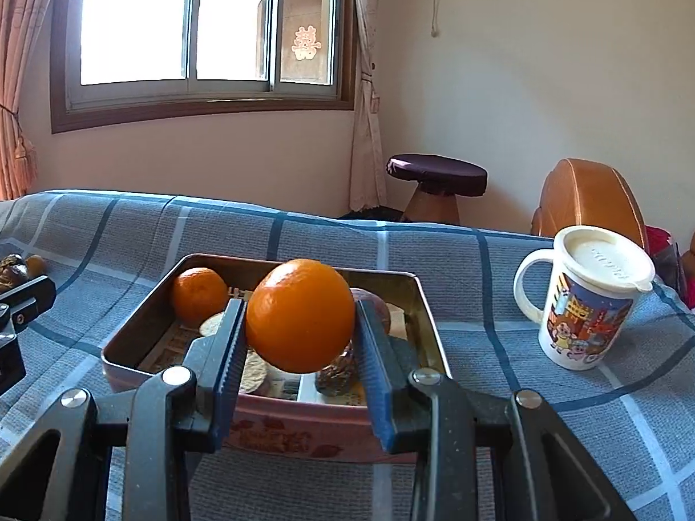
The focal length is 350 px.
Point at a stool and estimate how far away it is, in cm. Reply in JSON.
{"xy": [441, 177], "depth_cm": 175.2}
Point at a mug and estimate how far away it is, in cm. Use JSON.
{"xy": [580, 254], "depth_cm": 21.6}
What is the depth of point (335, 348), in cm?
10.3
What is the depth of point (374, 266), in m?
0.317
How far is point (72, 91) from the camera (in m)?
0.991
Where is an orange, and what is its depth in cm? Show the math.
Position in the image: (301, 308)
Edge pixels: (261, 356), (341, 276)
Apparent size = √((341 - 261)² + (356 - 276)²) = 113 px
True size ≈ 3.6 cm
Depth = focal length × true size / apparent size = 350 × 3.6 / 113 = 11.2 cm
